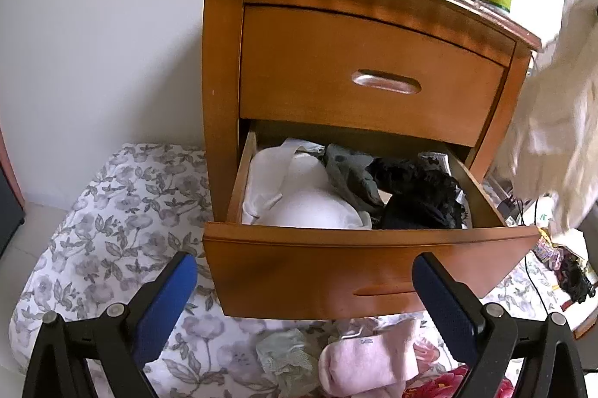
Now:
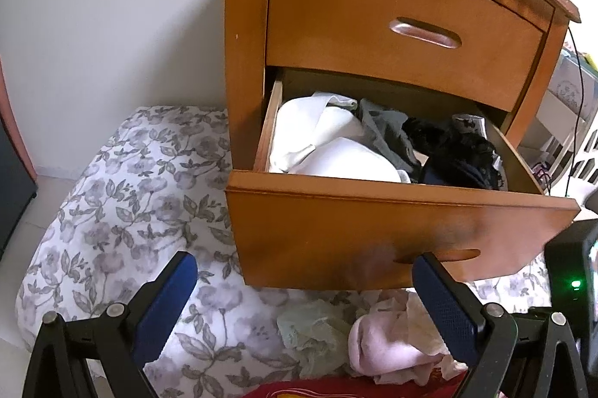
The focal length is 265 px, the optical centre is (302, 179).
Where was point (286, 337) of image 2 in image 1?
[265, 362]
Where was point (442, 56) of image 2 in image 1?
[403, 102]
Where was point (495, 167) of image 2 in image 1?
[458, 200]
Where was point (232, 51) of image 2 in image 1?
[209, 105]
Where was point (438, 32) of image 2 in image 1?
[398, 80]
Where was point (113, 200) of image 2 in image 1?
[102, 234]
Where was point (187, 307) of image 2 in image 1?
[174, 335]
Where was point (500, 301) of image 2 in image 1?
hidden
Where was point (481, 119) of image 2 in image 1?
[445, 156]
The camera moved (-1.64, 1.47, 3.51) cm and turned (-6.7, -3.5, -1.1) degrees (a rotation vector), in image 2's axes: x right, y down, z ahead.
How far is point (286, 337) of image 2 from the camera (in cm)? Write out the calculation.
Same point in image 1: (265, 362)
Lens distortion: too large to triangulate
Depth by eye ≈ 30.7 cm
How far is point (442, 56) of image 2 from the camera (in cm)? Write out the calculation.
Same point in image 1: (403, 102)
Lens distortion: too large to triangulate
Depth by eye ≈ 26.9 cm
